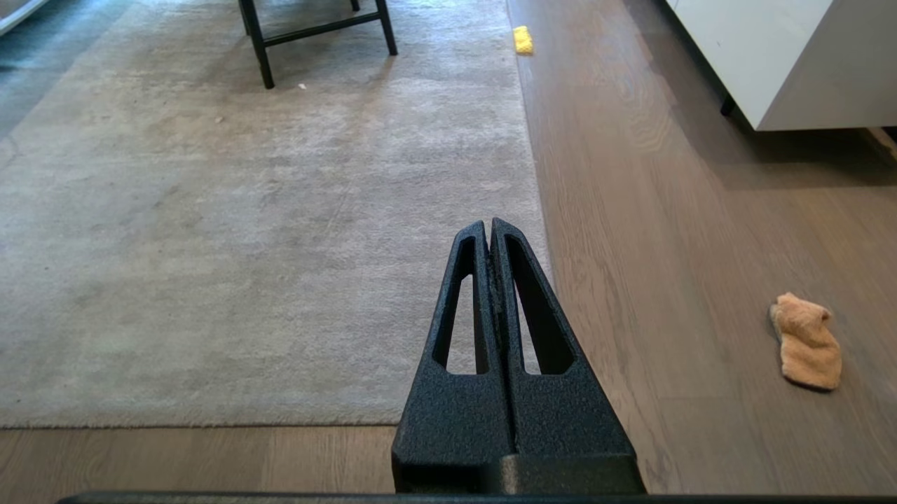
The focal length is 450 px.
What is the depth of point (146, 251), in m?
0.96
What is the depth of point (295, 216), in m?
1.01
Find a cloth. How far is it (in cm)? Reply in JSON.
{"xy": [806, 341], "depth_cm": 75.1}
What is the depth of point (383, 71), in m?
1.37
